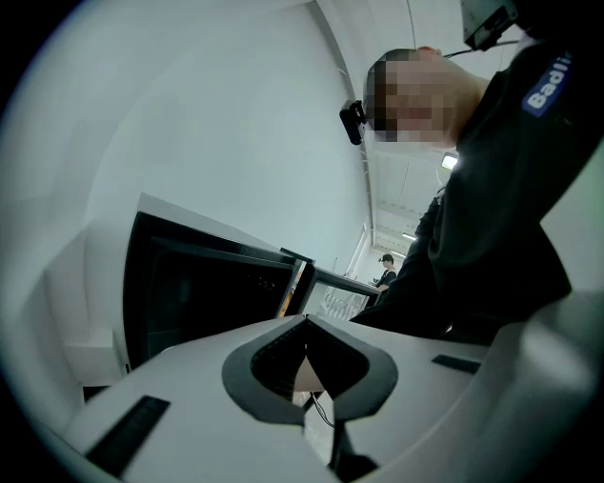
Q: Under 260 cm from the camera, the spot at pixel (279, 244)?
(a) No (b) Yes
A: (b) Yes
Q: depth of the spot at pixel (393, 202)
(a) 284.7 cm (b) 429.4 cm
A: (a) 284.7 cm
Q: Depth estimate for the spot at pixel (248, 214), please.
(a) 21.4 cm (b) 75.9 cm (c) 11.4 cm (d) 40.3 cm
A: (b) 75.9 cm
